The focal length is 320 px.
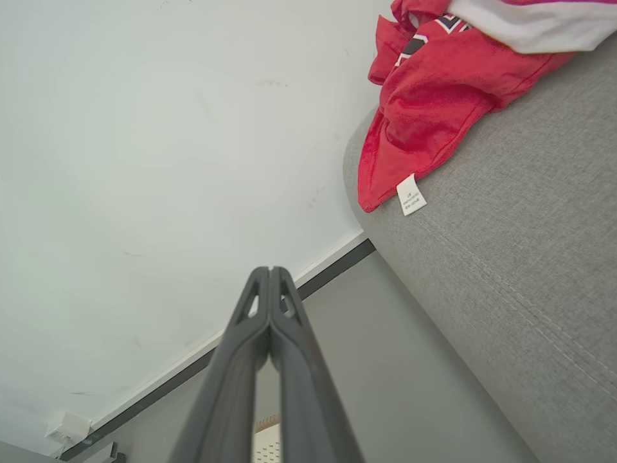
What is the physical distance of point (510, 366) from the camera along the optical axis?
206mm

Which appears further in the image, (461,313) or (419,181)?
(419,181)

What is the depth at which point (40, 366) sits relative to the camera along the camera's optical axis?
27.09 inches

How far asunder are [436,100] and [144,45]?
437 mm

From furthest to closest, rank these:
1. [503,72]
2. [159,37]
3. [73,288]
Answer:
1. [73,288]
2. [159,37]
3. [503,72]

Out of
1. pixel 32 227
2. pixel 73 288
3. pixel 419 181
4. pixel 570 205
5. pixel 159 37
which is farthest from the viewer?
pixel 73 288

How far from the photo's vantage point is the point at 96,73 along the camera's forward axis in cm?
45.9

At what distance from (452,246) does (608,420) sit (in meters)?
0.135

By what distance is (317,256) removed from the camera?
0.735 m

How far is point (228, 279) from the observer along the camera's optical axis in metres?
0.702

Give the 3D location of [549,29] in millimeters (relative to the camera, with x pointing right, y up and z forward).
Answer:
(156, 132, 218)

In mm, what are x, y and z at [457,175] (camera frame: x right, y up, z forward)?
(119, 45, 267)

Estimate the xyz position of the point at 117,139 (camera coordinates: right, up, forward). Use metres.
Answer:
(-0.328, 0.159, 0.509)

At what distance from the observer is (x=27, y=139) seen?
46.9cm

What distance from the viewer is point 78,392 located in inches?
29.97

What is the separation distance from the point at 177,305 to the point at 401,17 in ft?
2.210

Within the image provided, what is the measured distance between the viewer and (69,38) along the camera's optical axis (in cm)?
42.9

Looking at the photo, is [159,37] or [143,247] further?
[143,247]

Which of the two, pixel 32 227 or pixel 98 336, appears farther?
pixel 98 336

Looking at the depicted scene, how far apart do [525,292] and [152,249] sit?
625 mm

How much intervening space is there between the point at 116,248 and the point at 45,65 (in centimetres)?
33.1

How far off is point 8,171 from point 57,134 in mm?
118

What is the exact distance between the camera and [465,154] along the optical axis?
10.63 inches
